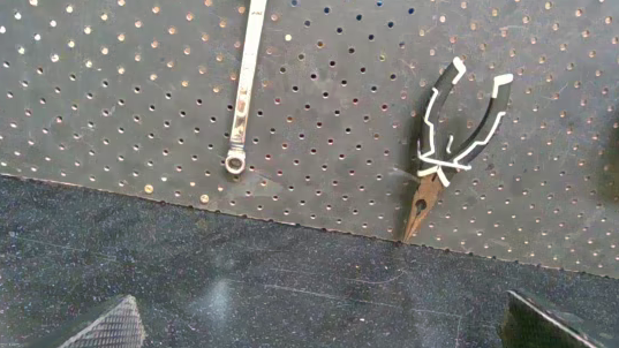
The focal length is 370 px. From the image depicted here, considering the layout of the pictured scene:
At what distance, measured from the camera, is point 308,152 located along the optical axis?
335 millimetres

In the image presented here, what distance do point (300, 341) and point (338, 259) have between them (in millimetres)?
93

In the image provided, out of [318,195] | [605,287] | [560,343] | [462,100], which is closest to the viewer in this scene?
[560,343]

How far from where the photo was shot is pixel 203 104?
1.039 ft

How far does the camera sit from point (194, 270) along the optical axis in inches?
11.54

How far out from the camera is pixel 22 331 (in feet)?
0.74

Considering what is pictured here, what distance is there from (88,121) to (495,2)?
0.35m

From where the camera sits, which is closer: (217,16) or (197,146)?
(217,16)

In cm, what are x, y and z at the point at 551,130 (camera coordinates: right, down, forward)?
(21.5, -3.8, 32.8)

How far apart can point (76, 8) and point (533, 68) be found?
1.202 feet

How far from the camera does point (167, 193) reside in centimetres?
35.0

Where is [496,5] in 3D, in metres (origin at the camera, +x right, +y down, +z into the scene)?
(0.144, -0.130, 0.287)

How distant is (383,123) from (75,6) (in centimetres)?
26.0

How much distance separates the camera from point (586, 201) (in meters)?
0.36

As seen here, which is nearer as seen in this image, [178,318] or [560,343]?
[560,343]

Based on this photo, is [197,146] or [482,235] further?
[482,235]

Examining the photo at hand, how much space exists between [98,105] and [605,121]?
1.442 ft

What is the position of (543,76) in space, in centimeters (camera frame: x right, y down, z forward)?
(19.6, -8.1, 30.9)

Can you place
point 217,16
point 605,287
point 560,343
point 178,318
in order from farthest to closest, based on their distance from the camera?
point 605,287 > point 217,16 > point 178,318 > point 560,343

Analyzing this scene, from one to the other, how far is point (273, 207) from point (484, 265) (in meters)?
0.22

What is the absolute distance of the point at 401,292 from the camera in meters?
0.32

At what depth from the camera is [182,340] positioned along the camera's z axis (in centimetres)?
24.1

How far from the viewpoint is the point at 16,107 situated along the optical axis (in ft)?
1.04
